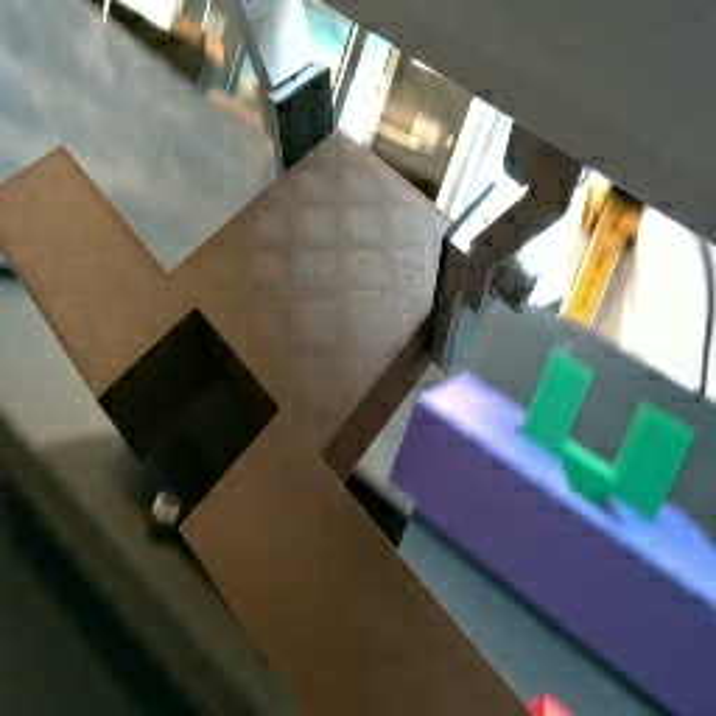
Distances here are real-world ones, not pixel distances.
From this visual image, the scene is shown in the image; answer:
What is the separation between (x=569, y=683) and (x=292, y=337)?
0.647ft

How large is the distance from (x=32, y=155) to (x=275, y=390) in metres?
0.289

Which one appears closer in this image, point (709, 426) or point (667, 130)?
point (667, 130)

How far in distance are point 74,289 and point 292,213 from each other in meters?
0.065

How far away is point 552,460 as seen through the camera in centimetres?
31.7

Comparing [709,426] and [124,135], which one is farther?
[709,426]

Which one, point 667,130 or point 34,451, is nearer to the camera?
point 667,130

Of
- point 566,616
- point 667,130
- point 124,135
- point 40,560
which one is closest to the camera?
point 667,130

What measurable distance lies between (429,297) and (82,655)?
119mm

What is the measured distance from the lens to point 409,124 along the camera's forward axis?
1751 millimetres

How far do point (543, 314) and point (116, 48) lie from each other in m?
0.510

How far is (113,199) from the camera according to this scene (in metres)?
0.349

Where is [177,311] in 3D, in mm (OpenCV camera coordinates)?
(-48, -10, 121)

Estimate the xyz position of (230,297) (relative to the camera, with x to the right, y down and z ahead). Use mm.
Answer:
(-34, -13, 123)

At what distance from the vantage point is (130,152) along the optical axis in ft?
1.245

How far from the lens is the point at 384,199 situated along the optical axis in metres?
0.142

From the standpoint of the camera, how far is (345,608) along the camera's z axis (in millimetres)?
92

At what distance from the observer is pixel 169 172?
42.0 cm

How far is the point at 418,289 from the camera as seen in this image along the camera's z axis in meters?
0.127

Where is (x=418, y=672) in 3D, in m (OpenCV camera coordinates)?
(0.014, 0.048, 0.087)

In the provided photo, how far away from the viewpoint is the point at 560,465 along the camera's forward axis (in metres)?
0.311

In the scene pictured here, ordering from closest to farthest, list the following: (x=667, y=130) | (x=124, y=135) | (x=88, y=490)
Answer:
(x=667, y=130), (x=88, y=490), (x=124, y=135)

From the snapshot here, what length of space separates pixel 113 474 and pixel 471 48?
6.27 inches
